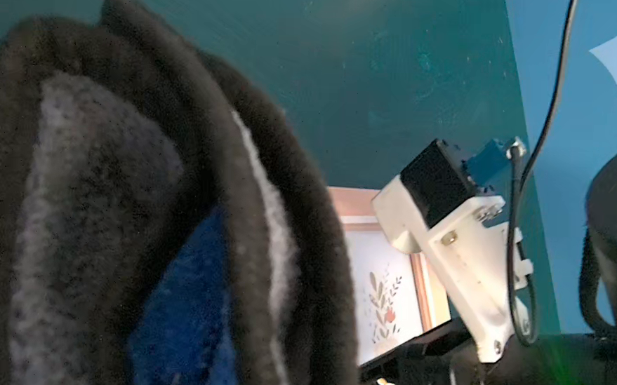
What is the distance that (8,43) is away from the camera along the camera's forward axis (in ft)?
0.245

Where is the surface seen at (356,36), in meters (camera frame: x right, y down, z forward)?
(0.038, -0.109, 0.370)

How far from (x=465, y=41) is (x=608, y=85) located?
191 mm

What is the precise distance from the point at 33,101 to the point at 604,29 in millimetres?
629

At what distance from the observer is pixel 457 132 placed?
1.471 ft

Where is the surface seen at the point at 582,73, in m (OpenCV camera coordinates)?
(0.327, -0.130, 0.555)

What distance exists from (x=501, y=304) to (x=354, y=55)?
0.218 m

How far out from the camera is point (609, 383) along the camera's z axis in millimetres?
163

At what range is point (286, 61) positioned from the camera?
314 millimetres

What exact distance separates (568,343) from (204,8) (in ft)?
0.804

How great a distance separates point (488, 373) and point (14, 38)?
0.198 metres

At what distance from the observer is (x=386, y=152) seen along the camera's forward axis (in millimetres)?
366

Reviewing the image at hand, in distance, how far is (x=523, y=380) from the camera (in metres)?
0.185

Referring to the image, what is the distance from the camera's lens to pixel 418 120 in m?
0.405

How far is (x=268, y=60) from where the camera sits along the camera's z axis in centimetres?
30.4

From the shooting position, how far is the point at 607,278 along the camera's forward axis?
0.123 meters

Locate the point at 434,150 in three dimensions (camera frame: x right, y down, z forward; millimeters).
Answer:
(57, -17, 212)
